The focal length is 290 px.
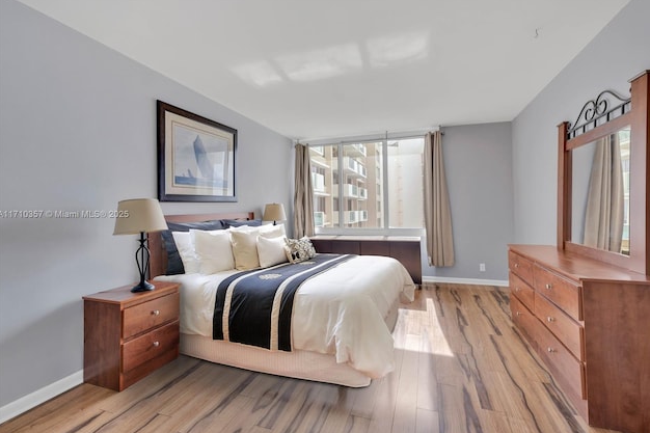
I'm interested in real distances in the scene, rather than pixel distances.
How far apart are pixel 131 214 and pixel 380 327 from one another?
191cm

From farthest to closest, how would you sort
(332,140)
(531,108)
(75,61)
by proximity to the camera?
(332,140)
(531,108)
(75,61)

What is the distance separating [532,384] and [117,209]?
324cm

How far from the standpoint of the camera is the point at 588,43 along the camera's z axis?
2293 mm

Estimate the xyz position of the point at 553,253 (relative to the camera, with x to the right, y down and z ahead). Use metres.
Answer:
(1.88, 0.31, 2.40)

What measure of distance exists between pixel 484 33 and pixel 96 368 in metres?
3.68

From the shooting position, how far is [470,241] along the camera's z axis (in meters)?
4.56

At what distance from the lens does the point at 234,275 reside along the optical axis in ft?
7.99

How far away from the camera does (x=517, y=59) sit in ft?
8.34

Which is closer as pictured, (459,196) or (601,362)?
(601,362)

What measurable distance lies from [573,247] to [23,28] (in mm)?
4237

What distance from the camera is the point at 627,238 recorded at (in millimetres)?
1777

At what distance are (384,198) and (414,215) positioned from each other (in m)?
0.58

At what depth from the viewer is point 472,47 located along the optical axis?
2.33m

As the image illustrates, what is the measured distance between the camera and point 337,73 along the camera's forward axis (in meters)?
2.76

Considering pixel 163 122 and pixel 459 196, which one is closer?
pixel 163 122

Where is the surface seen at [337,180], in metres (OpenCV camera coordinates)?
(0.24, -0.67, 5.44)

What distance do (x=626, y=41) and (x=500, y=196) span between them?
9.09 feet

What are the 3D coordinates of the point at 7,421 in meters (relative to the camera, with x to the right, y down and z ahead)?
(-1.84, 1.18, 1.73)

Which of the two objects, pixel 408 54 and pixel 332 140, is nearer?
pixel 408 54

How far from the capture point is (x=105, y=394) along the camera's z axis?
6.50ft

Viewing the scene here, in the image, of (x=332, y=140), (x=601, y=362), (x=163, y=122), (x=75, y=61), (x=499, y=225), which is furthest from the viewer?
(x=332, y=140)

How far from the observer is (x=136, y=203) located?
2.15 m
